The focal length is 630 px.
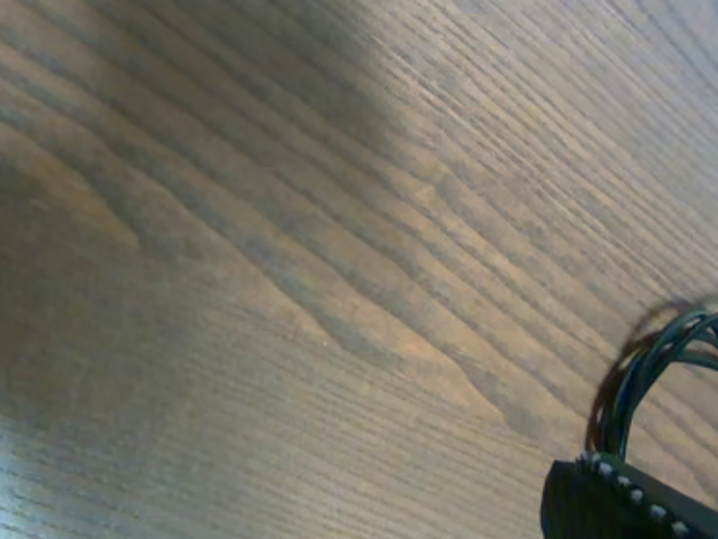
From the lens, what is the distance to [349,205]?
0.224 metres

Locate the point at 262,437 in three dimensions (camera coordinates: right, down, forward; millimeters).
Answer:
(-32, 56, 206)

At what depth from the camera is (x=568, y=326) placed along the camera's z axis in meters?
0.281

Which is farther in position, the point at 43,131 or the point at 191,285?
the point at 191,285

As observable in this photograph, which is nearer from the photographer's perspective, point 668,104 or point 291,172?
point 291,172

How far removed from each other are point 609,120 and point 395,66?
4.50 inches

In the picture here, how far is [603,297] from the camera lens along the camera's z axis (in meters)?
0.292

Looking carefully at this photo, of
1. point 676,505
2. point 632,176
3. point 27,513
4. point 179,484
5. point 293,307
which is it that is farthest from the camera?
point 632,176

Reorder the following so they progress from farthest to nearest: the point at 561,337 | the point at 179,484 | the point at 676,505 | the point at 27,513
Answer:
the point at 561,337
the point at 179,484
the point at 27,513
the point at 676,505

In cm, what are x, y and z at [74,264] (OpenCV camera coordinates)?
(-8.4, -0.1, 17.4)

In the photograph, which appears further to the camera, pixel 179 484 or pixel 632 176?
pixel 632 176

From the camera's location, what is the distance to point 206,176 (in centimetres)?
19.7

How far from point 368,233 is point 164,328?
0.266 feet

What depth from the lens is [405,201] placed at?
237mm

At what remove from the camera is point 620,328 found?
29.8 cm

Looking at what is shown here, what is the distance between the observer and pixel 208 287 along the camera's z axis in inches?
7.73

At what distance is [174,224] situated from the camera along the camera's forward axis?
191 millimetres

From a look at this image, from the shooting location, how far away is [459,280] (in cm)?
25.0

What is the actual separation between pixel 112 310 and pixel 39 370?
2.7 cm

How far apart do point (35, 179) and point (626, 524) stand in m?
0.163

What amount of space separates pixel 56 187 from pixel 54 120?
0.065 ft

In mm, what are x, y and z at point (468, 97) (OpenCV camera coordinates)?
(42, -68, 254)

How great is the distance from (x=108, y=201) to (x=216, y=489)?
0.098m
